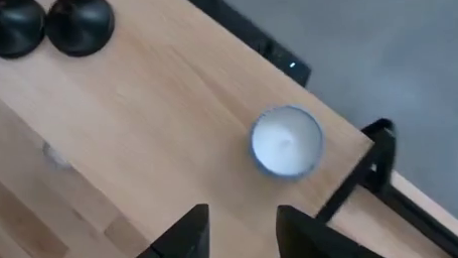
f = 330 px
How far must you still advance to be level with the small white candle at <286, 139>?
Roughly 16.4 centimetres.
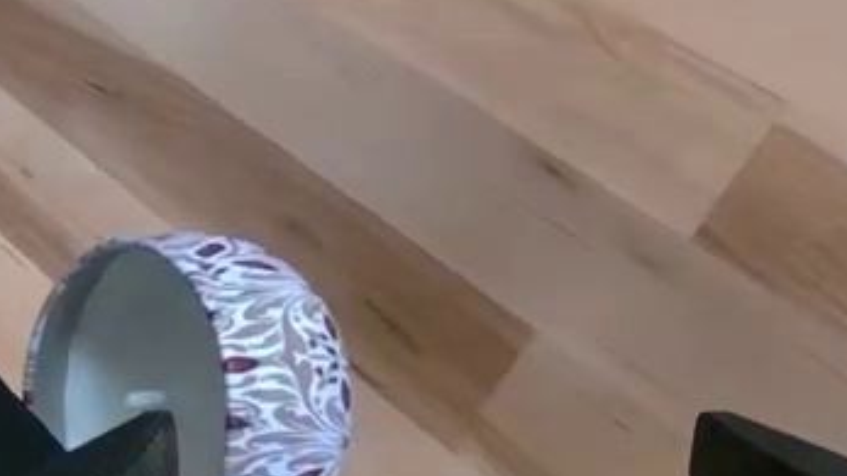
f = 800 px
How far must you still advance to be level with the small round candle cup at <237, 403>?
Roughly 1.2 centimetres.
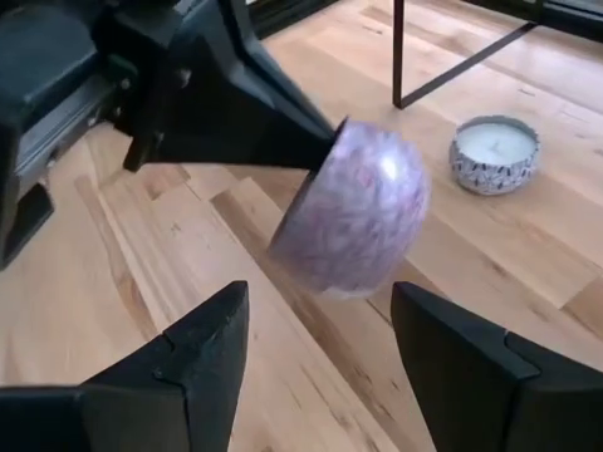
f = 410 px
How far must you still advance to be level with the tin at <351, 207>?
Roughly 1.6 centimetres.
